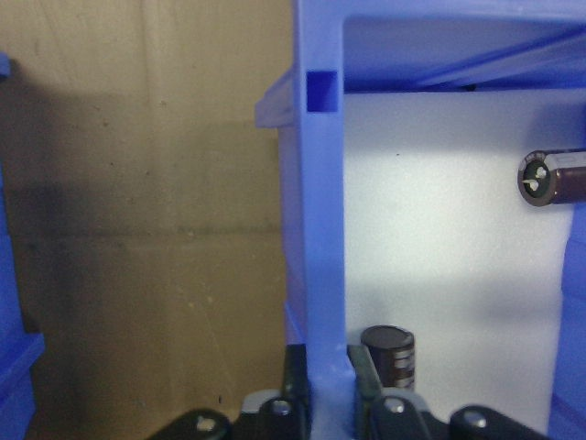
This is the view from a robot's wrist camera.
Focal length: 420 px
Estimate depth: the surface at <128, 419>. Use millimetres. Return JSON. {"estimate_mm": 326}
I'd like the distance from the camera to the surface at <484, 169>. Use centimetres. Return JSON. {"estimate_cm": 22.6}
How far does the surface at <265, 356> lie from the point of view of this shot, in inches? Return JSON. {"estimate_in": 12.7}
